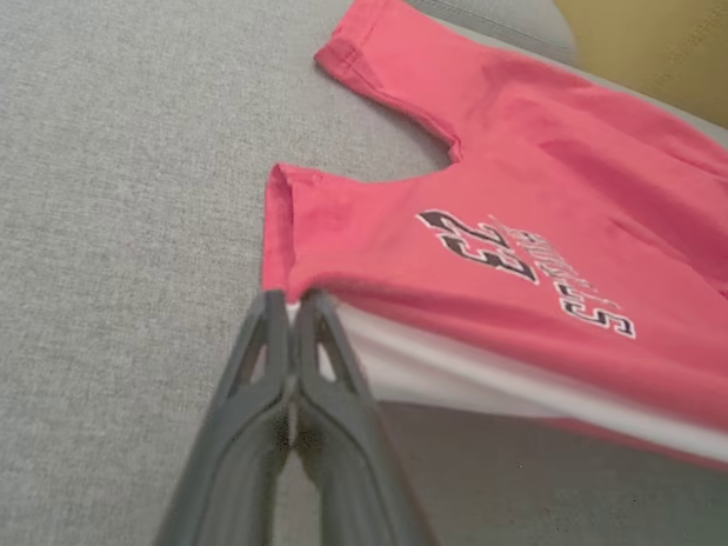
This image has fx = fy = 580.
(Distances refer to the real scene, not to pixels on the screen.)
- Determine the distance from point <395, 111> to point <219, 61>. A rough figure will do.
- 93 millimetres.
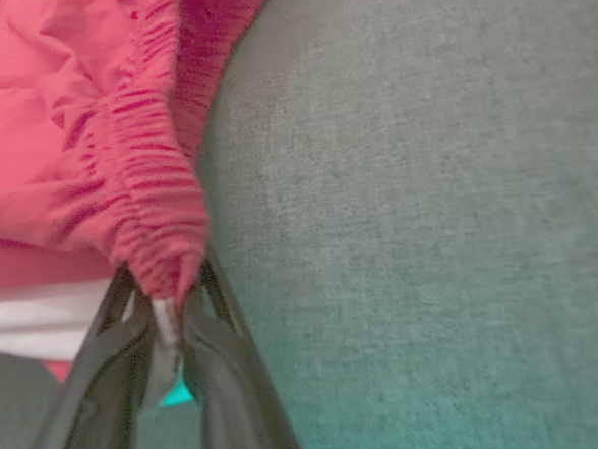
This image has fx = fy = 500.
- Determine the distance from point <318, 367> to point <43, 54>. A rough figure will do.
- 148 millimetres.
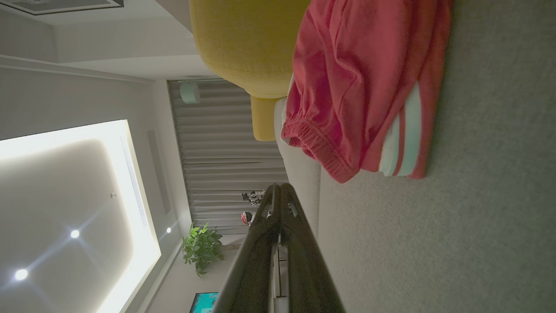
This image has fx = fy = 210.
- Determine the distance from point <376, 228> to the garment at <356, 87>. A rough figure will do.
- 143 millimetres.
